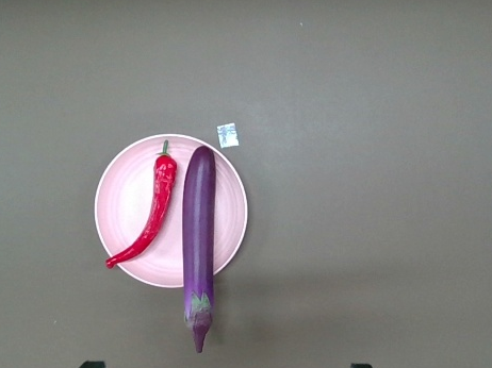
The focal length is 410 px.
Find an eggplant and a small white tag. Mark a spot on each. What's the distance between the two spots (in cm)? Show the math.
Eggplant: at (201, 171), depth ≈ 50.9 cm
Small white tag: at (227, 132), depth ≈ 54.8 cm
Difference in the image plane ≈ 6.3 cm
Depth difference = 54.8 - 50.9 = 3.9 cm
Distance = √(difference in the image plane² + depth difference²) = √(6.3² + 3.9²) = 7.4 cm
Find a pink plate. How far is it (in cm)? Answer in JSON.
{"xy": [126, 185], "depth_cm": 54.9}
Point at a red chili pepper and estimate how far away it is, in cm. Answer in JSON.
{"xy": [165, 166], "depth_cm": 52.2}
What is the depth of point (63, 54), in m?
0.549
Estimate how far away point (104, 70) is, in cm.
54.9
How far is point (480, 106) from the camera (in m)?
0.533
